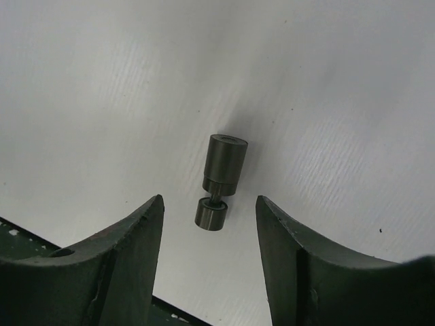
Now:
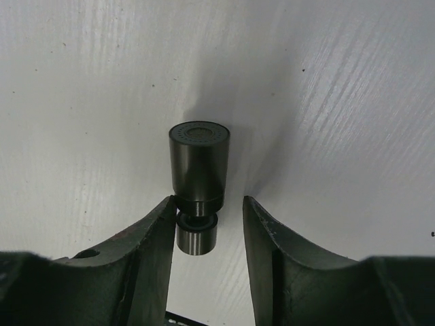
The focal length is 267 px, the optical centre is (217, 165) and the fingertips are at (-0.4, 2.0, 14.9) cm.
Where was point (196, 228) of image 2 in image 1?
[212, 208]
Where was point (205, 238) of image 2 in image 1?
[218, 217]
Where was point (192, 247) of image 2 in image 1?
[208, 220]
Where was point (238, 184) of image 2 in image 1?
[246, 185]
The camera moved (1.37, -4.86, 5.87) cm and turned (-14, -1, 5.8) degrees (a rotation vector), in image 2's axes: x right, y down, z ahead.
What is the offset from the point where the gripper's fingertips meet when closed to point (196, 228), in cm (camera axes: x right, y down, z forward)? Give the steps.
Same point in image 1: (212, 208)
Lens distortion: small
Without the rotation = (212, 208) rotated by (14, 1, -5.8) degrees = (218, 142)
Shift in y = 142 - 228 = -86 px
Pixels from centre = 142 - 165 = -23 px
Depth = (focal length * move down - pixels from centre * move ahead) / shift = (267 * (-4.86) - (-23) * 5.87) / (-86) = (-1297.62 - (-135.01)) / (-86) = -1162.61 / (-86) = 13.5 cm
Right of the camera = (x - centre x) * depth / focal length = (196 - 217) * 13.5 / 267 = -1.1 cm
Down from the camera = (y - centre y) * depth / focal length = (228 - 165) * 13.5 / 267 = 3.2 cm
From the fingertips = (right, down, depth) - fingertips = (-1.1, 3.2, 13.5) - (-0.4, 2.0, 14.9) = (-0.7, 1.2, -1.4) cm
Is that point where the fingertips would close? yes
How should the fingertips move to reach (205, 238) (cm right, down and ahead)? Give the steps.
Same point in image 1: (218, 217)
Lens distortion: small
Without the rotation = (218, 217) rotated by (14, 1, -5.8) degrees = (225, 151)
Shift in y = 151 - 238 = -87 px
Pixels from centre = 151 - 165 = -14 px
Depth = (focal length * move down - pixels from centre * move ahead) / shift = (267 * (-4.86) - (-14) * 5.87) / (-87) = (-1297.62 - (-82.18)) / (-87) = -1215.44 / (-87) = 14.0 cm
Right of the camera = (x - centre x) * depth / focal length = (205 - 217) * 14.0 / 267 = -0.6 cm
Down from the camera = (y - centre y) * depth / focal length = (238 - 165) * 14.0 / 267 = 3.8 cm
From the fingertips = (right, down, depth) - fingertips = (-0.6, 3.8, 14.0) - (-0.4, 2.0, 14.9) = (-0.2, 1.8, -0.9) cm
Is that point where the fingertips would close? yes
